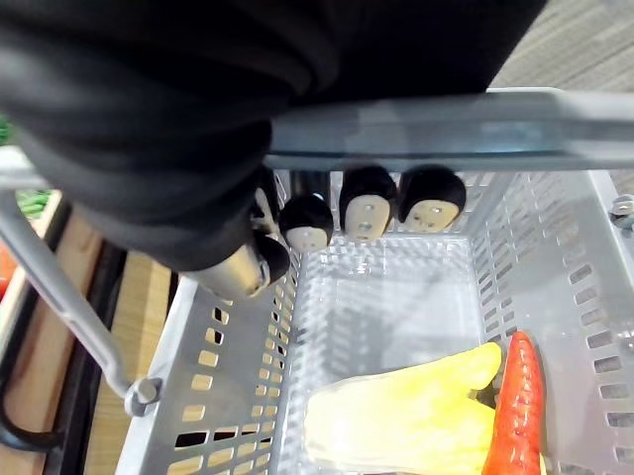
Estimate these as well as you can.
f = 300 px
<question>What's the range from the camera to the carrot at x=517, y=415?</question>
<answer>around 20.1 cm</answer>
<question>Find the distance between the basket at x=203, y=360 and the camera.</question>
<answer>around 18.1 cm</answer>
<question>Which is closest to the camera between point x=358, y=237 and point x=450, y=104?</question>
<answer>point x=450, y=104</answer>
